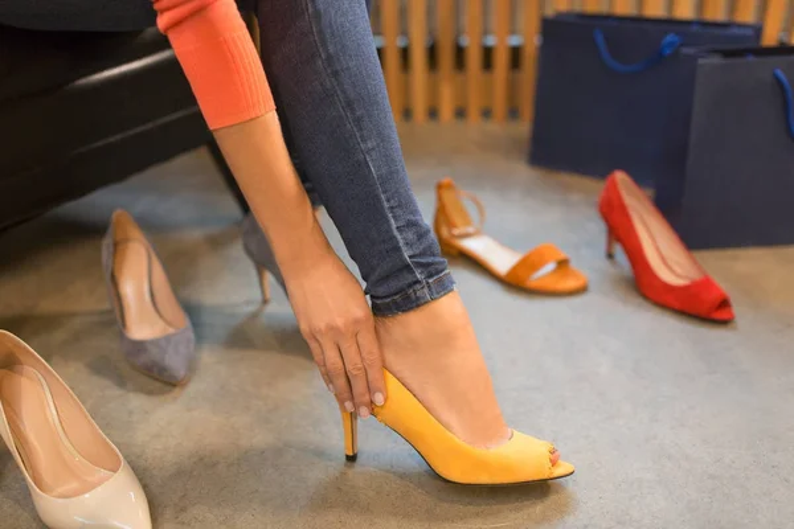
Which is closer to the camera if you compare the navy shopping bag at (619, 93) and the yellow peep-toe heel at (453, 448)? That would be the yellow peep-toe heel.
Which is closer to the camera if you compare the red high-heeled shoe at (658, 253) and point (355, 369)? That would be point (355, 369).
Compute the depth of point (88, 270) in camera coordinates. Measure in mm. 1600 mm.
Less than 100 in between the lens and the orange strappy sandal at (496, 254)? Yes.
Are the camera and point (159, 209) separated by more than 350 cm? No.
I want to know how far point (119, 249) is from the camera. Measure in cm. Approximately 148.0 cm.
